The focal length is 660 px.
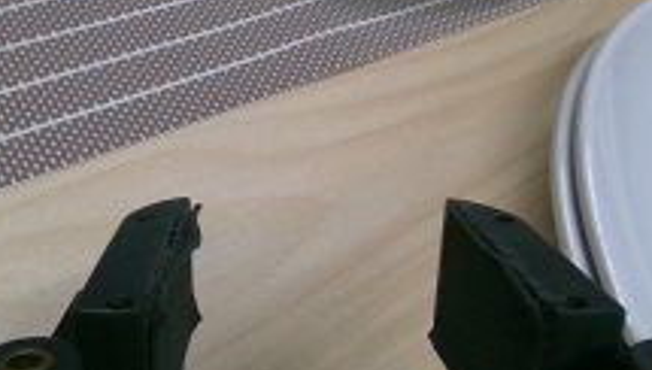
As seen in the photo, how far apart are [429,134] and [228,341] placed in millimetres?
79

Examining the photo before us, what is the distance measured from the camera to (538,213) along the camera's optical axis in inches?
6.81

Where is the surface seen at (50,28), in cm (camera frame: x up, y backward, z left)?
(4.0, -16.3, 7.0)

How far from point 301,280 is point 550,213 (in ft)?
0.23

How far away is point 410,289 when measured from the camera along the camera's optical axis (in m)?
0.15

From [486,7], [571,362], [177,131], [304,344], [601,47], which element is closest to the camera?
[571,362]

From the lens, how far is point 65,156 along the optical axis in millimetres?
145

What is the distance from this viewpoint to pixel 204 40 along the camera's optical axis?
0.17m

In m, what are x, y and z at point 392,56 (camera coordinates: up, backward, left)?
(0.036, -0.190, -0.018)

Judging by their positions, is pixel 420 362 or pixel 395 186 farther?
pixel 395 186

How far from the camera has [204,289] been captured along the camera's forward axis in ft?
0.45

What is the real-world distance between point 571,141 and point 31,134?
0.412 ft

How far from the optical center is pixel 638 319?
13.7 cm

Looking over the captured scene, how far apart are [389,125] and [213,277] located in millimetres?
65

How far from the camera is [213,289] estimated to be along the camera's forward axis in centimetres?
13.7

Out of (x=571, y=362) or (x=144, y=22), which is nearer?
(x=571, y=362)

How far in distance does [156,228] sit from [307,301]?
0.193ft

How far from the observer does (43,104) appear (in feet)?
0.49

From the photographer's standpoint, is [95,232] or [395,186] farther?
[395,186]

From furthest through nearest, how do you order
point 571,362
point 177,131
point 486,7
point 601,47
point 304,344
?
point 486,7
point 601,47
point 177,131
point 304,344
point 571,362

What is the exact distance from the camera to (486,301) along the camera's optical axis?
86mm

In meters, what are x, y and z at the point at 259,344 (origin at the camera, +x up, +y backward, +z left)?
(-0.033, -0.133, 0.014)

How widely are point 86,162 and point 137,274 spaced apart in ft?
0.25
